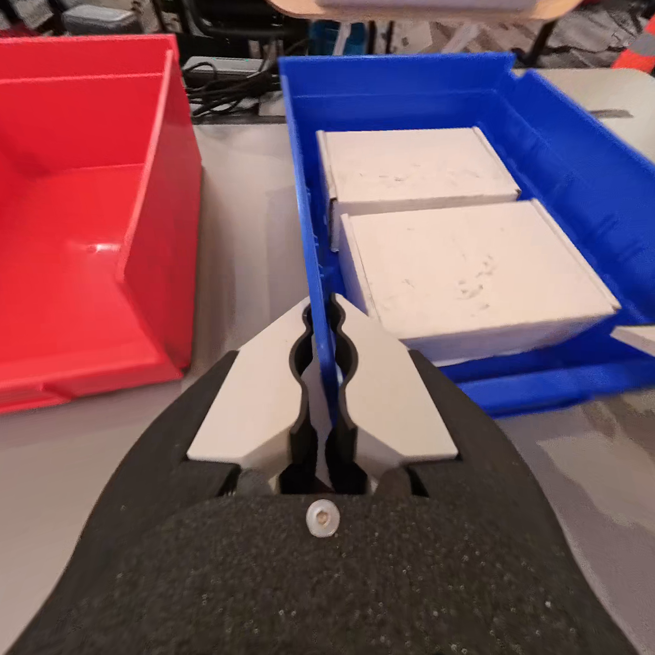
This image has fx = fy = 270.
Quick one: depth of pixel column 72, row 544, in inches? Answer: about 5.8 in
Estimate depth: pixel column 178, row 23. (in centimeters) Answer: about 181.1 cm
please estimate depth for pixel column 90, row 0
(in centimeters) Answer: about 232.2 cm
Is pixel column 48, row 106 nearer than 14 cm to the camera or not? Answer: no
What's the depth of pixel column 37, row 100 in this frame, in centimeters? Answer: about 25.7 cm
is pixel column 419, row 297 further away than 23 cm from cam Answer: no
